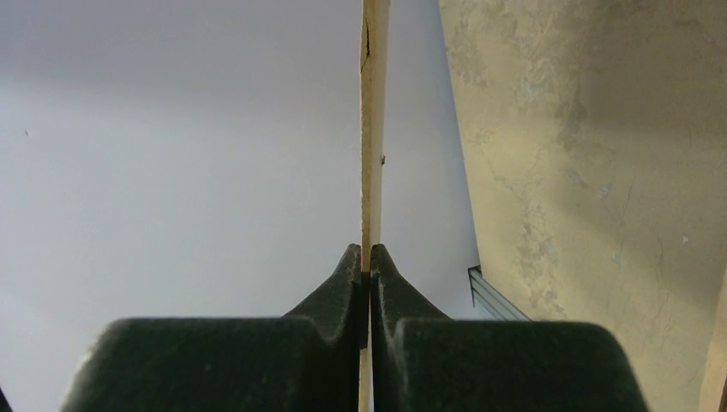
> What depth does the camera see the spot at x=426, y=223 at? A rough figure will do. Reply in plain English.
Close to 0.75 m.
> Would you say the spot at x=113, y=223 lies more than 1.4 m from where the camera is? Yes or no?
no
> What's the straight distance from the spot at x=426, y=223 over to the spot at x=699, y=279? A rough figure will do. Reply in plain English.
Roughly 0.48 m in a straight line.
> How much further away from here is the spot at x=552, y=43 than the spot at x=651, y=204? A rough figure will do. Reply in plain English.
The spot at x=552, y=43 is 0.06 m farther back.
